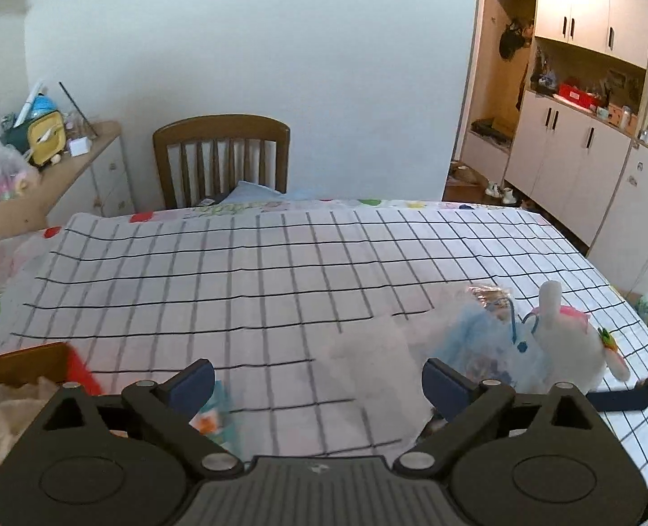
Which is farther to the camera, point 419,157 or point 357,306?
point 419,157

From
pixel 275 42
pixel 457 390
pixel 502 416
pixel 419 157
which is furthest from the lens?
pixel 419 157

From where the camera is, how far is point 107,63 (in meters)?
0.785

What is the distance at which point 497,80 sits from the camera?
2508 millimetres

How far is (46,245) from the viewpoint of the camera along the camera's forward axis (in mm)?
426

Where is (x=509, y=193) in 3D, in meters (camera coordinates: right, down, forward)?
(1.488, -0.577, 2.387)

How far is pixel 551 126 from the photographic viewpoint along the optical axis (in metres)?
1.854

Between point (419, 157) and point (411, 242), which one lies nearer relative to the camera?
point (411, 242)

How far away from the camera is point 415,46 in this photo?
3.335ft

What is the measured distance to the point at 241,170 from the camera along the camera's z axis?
1081mm

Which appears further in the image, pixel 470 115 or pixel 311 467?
pixel 470 115

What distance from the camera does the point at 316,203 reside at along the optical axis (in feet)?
1.821

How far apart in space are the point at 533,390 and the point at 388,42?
1.170m

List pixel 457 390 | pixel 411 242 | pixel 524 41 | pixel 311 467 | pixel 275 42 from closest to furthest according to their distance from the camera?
1. pixel 311 467
2. pixel 457 390
3. pixel 411 242
4. pixel 275 42
5. pixel 524 41

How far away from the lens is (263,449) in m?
0.233

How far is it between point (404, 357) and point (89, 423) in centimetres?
29.2

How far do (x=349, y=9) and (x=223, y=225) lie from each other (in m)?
0.931

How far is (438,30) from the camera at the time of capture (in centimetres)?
98.6

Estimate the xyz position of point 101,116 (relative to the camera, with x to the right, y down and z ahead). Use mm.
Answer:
(-751, -512, 883)

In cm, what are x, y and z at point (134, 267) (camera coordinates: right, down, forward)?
(-25.0, 0.3, 39.6)

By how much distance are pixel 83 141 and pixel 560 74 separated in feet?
9.586

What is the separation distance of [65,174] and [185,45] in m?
0.559

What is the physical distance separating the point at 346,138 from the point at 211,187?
1.705 ft
